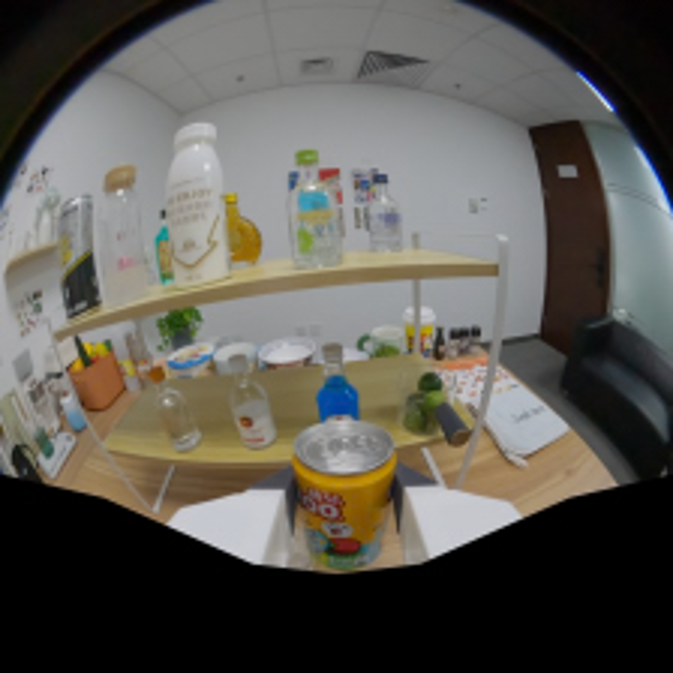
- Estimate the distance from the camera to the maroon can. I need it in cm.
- This image doesn't seem to have a maroon can in it.
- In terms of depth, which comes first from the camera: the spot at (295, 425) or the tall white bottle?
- The tall white bottle
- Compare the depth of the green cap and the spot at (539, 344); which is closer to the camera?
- The green cap
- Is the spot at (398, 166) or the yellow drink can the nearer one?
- The yellow drink can
